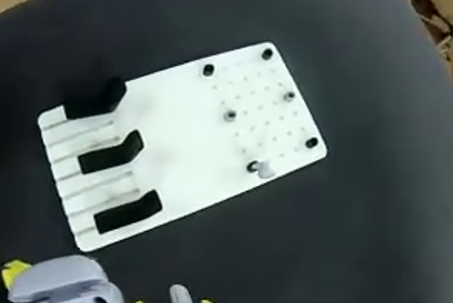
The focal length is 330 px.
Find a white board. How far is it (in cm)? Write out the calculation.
Pixel: (208, 128)
Endpoints: (157, 73), (205, 206)
Span in the image = sqrt((205 - 157)^2 + (206 - 73)^2) = 141 px
True span: about 15.6 cm
Distance from the camera = focal length * true span / span in the image = 330 * 15.6 / 141 = 36.5 cm
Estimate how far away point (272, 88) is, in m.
0.360
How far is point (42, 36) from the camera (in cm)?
35.2
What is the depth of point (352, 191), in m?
0.358
